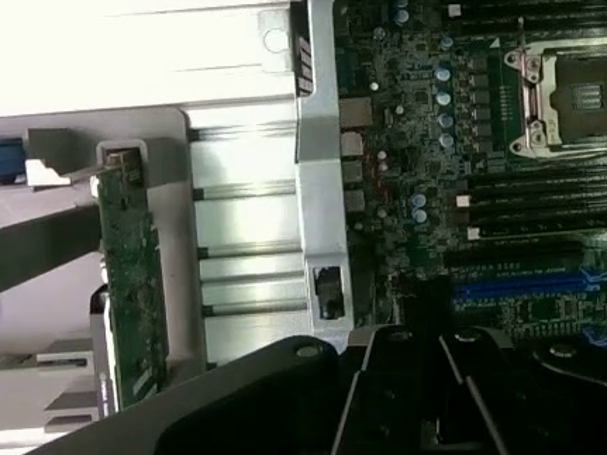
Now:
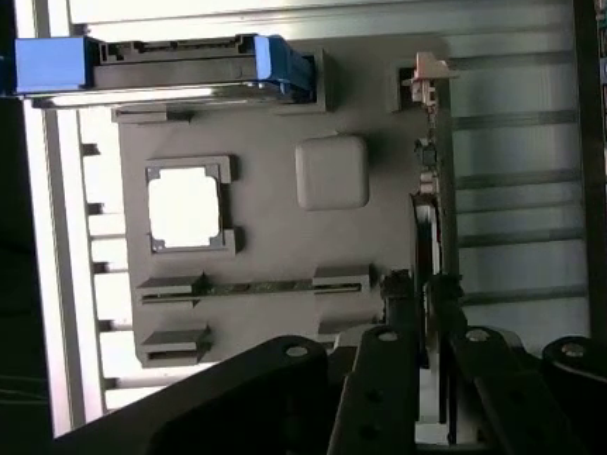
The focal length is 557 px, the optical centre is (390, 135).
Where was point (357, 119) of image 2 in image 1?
hidden
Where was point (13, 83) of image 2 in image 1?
out of view
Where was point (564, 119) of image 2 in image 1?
hidden
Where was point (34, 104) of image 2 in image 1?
out of view
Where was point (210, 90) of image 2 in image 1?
out of view
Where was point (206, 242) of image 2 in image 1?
out of view
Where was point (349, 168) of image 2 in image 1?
out of view
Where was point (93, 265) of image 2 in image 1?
out of view
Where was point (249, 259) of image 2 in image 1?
out of view
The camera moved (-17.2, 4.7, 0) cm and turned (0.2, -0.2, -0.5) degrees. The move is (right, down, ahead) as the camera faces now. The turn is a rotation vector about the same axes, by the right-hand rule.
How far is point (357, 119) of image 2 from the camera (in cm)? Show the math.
Same point in image 1: hidden, so can't triangulate
Depth ≈ 36.3 cm
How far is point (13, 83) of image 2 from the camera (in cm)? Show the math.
Same point in image 1: out of view, so can't triangulate
Depth ≈ 21.4 cm
